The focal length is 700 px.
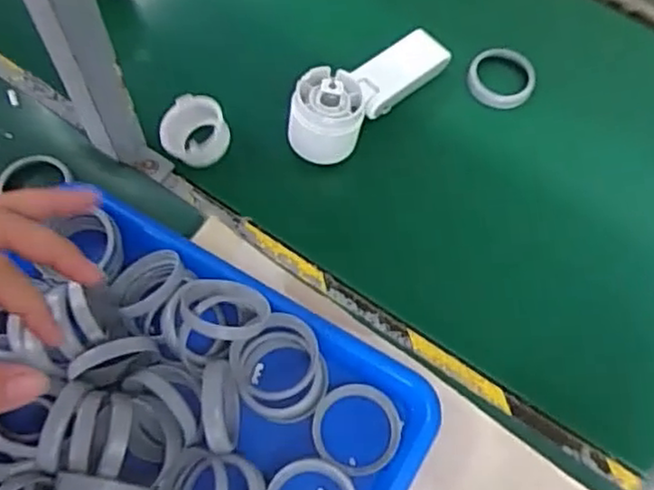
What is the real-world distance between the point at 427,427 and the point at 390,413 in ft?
0.115

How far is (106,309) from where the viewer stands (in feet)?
1.719

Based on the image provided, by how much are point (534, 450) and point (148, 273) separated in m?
0.306

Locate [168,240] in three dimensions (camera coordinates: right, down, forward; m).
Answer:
(-0.118, -0.003, 0.526)

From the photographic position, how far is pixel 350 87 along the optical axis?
57.1 centimetres

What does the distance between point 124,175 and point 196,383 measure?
19.5 centimetres

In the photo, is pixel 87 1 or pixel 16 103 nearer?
pixel 87 1

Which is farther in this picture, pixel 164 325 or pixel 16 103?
pixel 16 103

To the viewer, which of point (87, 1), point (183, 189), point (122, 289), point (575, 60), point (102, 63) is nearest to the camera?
point (87, 1)

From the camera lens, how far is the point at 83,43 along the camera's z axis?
1.496 ft

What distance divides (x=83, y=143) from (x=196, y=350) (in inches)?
8.67

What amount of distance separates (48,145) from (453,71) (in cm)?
36.5

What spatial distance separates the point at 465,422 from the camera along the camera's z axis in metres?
0.501

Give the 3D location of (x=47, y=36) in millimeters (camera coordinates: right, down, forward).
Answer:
(-177, -132, 447)

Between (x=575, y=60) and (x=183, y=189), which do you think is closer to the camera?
(x=183, y=189)

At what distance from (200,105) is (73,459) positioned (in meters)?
0.301

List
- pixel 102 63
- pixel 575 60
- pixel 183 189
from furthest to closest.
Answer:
pixel 575 60, pixel 183 189, pixel 102 63

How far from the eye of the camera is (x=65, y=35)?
446mm

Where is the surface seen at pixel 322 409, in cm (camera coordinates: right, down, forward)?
(-0.3, 11.3, 48.7)

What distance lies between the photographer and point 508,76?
650mm

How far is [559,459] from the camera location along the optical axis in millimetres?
493

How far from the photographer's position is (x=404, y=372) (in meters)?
0.489

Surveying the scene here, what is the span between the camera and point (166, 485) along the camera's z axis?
1.513 ft
